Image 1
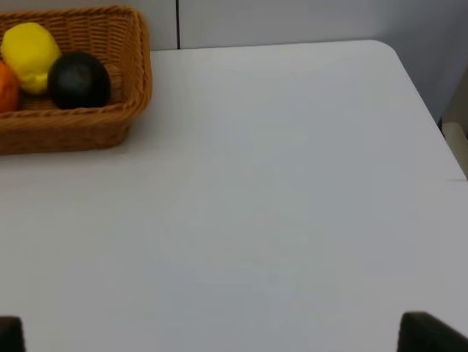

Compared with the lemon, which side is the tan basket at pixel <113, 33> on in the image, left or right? Right.
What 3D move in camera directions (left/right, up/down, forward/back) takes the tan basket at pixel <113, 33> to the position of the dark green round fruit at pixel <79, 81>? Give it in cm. 1.9 cm left, then 7.6 cm down, then 9.0 cm back.
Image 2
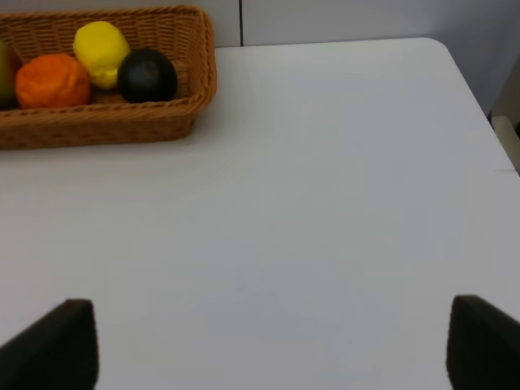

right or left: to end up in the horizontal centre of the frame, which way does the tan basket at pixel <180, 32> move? Right.
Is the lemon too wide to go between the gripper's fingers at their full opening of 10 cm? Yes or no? No.
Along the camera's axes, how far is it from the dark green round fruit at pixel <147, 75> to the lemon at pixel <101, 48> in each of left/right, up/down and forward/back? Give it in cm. 5.3 cm left, then 3.3 cm up, then 1.9 cm forward.
